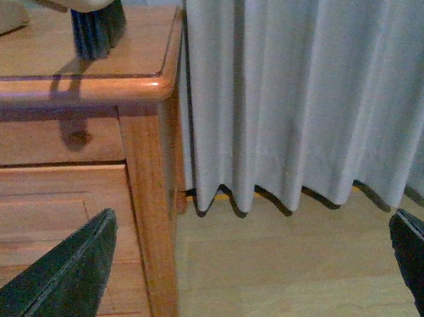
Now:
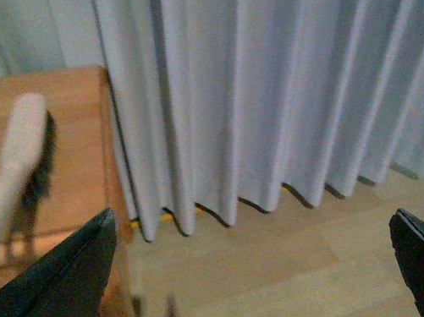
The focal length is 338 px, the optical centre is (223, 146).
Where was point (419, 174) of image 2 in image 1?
out of view
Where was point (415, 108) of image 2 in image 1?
out of view
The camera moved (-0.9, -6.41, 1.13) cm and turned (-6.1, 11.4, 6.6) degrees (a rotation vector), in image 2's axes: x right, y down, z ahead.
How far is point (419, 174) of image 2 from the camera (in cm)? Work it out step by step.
In image 1: out of view, so can't triangulate
Depth ≈ 117.3 cm
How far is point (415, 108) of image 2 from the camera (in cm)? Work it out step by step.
In image 1: out of view, so can't triangulate
Depth ≈ 99.8 cm
